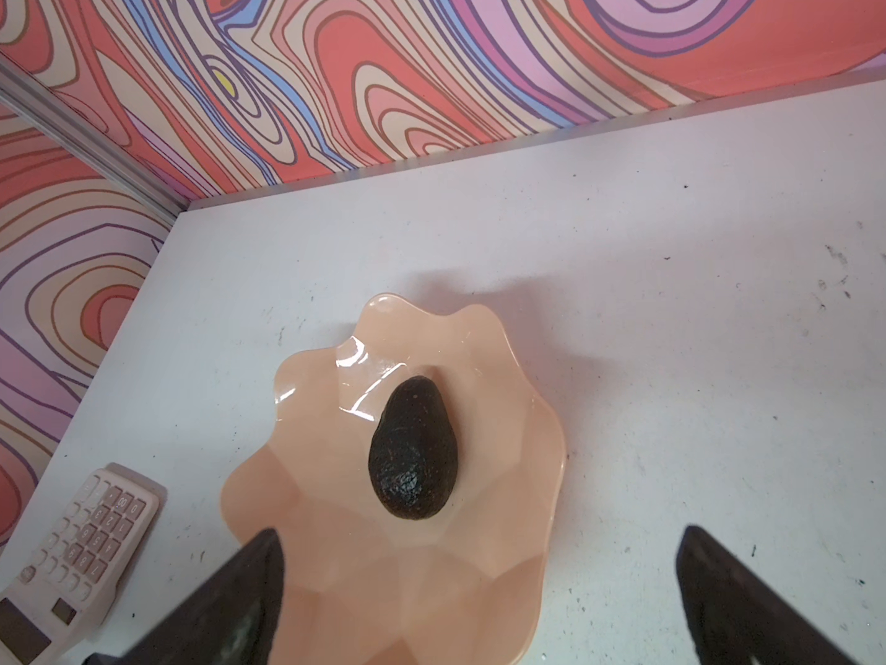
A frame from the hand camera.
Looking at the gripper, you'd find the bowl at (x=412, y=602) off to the left in this shot.
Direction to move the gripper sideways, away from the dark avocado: right.
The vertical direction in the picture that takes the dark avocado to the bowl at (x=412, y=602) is down.
